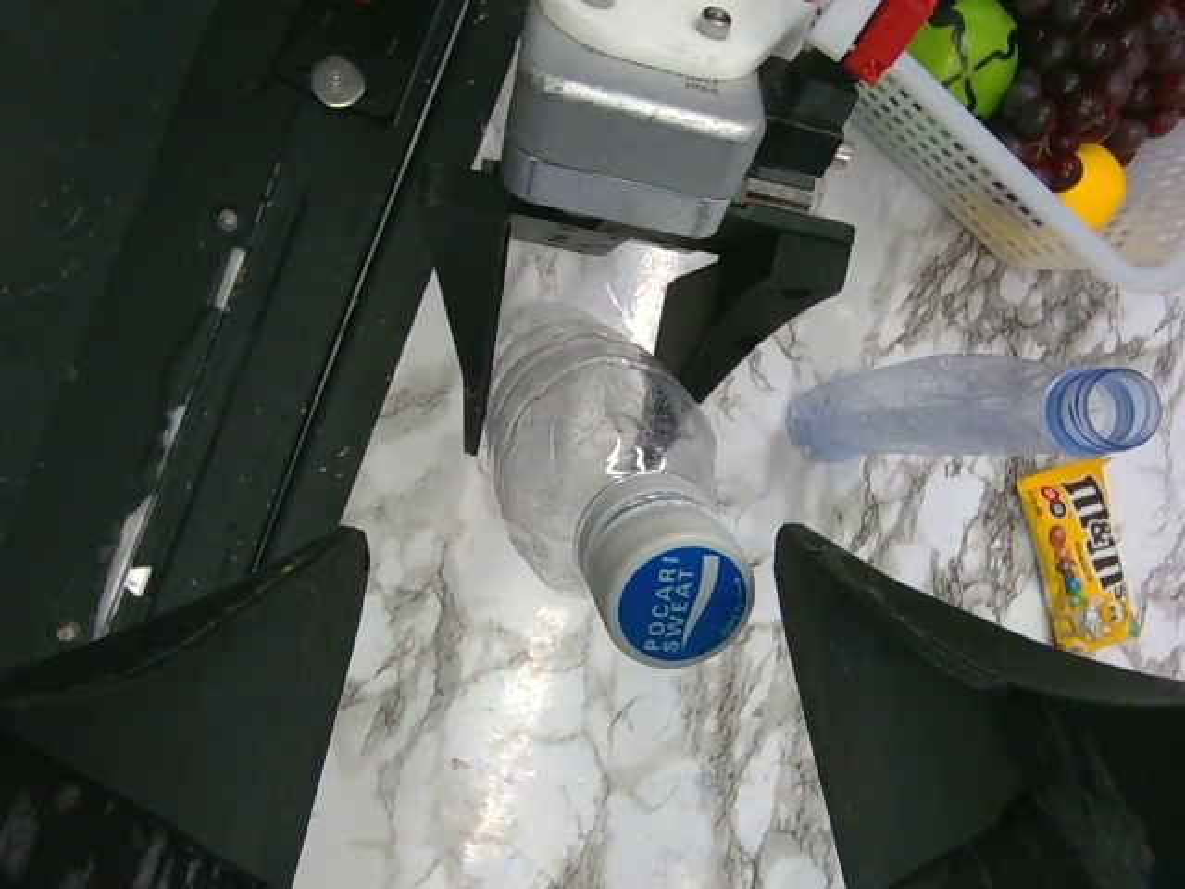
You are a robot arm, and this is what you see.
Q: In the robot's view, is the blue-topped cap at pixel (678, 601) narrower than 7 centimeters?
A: yes
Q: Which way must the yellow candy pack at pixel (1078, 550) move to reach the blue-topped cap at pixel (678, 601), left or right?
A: left
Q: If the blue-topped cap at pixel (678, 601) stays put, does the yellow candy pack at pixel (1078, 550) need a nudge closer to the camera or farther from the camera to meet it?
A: closer
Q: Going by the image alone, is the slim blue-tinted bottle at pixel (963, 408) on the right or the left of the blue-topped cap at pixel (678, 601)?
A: right
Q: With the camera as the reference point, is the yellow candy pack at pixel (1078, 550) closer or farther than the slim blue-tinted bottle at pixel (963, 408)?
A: farther
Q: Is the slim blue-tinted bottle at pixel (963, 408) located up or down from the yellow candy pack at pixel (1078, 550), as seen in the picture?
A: up
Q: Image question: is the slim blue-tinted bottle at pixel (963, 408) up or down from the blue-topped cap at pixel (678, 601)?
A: up
